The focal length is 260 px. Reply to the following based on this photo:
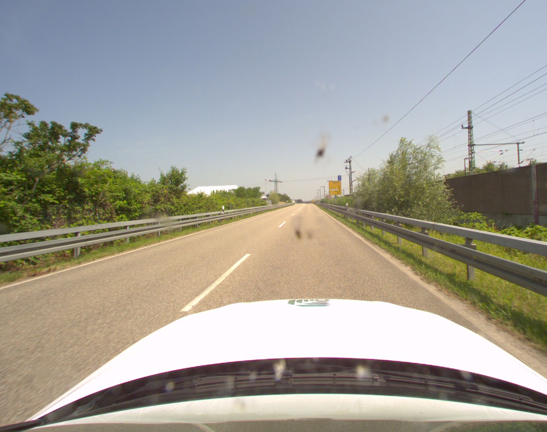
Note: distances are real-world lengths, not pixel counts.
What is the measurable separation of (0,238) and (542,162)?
57.8ft

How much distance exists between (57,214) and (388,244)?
10721mm

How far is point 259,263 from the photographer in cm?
644

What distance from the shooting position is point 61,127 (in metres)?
8.88

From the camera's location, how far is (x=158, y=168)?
14924mm

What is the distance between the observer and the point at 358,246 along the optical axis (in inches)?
313

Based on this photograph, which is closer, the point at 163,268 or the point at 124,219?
the point at 163,268

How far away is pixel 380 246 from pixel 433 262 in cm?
213

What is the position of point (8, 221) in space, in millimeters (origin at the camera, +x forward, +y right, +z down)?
(7757, -6915, 115)

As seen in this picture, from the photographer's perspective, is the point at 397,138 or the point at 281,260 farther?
the point at 397,138

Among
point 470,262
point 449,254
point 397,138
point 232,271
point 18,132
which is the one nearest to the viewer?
point 470,262

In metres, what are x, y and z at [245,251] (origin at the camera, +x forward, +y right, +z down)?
(7.97, -0.78, 1.06)

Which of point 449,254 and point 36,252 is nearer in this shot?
point 449,254

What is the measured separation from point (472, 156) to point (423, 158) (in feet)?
93.9

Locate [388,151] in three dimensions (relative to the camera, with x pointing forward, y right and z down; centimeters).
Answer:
(1507, 723, -398)

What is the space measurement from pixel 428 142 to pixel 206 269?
14.2 meters

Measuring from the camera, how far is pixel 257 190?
44.2m

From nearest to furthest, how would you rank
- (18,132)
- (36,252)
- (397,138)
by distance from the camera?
(36,252)
(18,132)
(397,138)

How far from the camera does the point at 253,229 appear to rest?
14.0 metres

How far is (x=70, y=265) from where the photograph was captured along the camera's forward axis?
7195mm

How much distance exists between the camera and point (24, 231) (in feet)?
26.9

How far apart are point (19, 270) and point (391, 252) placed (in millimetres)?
9200

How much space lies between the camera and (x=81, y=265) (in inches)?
281
